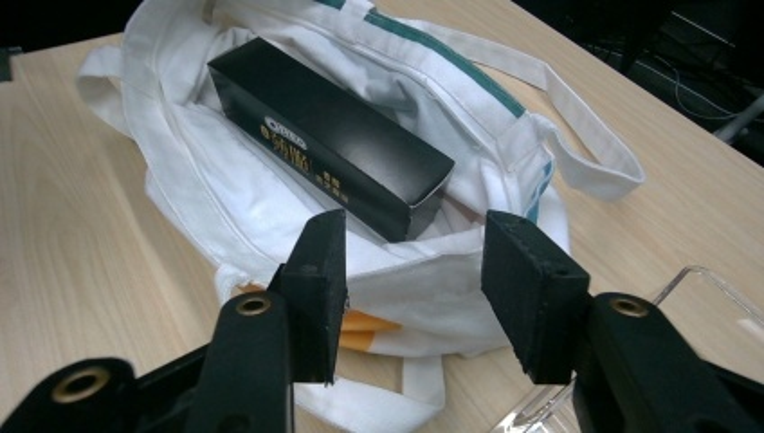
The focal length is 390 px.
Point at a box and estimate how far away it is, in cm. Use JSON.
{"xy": [334, 136], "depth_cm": 24.9}
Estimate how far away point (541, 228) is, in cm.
23.1
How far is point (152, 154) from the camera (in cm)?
24.1
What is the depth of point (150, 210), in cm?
26.7
